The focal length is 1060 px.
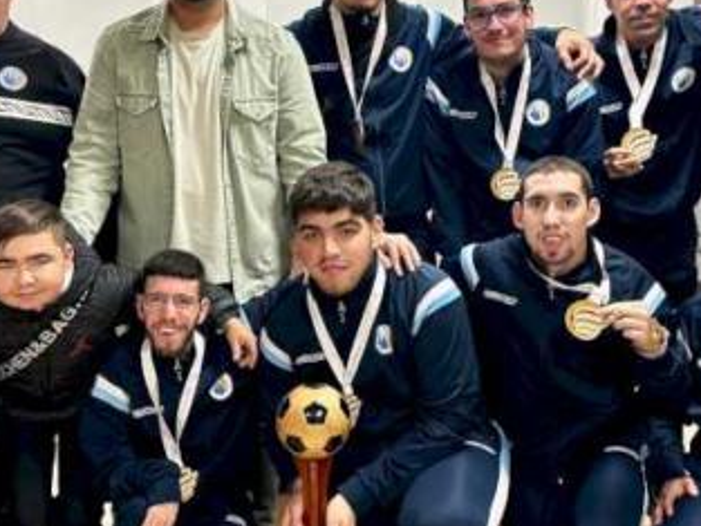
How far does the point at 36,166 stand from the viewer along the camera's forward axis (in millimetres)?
3027

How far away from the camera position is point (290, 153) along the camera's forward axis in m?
2.97

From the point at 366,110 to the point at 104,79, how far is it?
757 millimetres

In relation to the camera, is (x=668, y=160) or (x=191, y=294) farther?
(x=668, y=160)

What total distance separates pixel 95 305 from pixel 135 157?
45cm

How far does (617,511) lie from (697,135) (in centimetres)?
121

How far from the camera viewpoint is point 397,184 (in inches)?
126

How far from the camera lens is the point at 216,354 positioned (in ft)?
9.29

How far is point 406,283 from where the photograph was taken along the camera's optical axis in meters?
2.74

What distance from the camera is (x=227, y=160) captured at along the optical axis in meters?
2.94

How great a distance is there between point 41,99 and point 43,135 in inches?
3.9

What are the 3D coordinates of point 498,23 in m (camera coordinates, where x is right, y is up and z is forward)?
(0.41, 0.67, 2.96)

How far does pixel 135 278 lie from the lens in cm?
282

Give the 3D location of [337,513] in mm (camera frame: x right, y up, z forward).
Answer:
(-31, -604, 2577)

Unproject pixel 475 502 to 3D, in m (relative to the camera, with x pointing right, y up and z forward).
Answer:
(0.31, -0.59, 2.64)

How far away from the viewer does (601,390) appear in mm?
2775

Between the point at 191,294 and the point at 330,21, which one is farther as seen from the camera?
the point at 330,21

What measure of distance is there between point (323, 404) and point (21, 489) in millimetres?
839

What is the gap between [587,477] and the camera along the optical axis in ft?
9.18

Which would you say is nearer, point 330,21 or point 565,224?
point 565,224

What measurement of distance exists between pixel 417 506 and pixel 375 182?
101 cm
